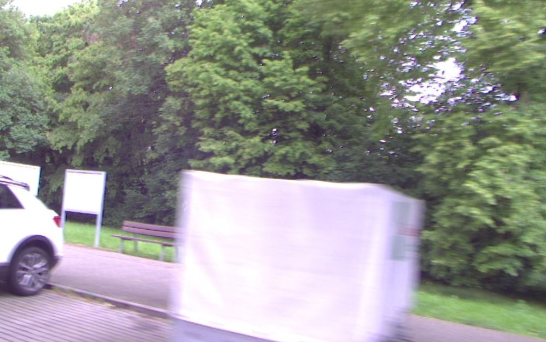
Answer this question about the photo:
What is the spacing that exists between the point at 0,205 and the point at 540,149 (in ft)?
38.1

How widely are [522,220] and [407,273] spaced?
8.57 m

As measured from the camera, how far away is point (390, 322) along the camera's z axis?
136 inches

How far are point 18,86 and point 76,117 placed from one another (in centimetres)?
380

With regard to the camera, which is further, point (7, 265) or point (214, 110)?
point (214, 110)

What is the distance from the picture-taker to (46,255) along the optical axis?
693 cm

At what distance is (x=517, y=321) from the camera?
8.72 meters

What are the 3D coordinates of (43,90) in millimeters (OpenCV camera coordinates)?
(-13869, -4694, 31233)

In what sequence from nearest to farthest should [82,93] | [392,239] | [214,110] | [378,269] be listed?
[378,269] → [392,239] → [214,110] → [82,93]

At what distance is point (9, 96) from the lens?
29.5 m

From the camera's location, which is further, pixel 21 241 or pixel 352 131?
pixel 352 131

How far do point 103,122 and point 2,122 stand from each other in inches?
244

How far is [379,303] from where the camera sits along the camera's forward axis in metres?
2.92

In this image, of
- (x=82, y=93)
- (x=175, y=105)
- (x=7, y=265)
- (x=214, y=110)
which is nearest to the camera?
(x=7, y=265)

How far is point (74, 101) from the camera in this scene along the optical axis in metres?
30.2

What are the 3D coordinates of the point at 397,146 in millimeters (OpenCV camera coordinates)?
(5040, -903, 23005)

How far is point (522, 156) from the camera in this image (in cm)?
1245

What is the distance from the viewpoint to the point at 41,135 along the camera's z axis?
97.7 ft

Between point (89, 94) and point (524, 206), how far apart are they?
2700 cm

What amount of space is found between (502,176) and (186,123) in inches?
546

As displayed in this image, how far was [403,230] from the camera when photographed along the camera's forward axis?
3705mm

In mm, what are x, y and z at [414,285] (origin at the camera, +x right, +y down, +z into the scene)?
(1165, 922, 4542)

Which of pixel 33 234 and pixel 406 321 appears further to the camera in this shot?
pixel 33 234
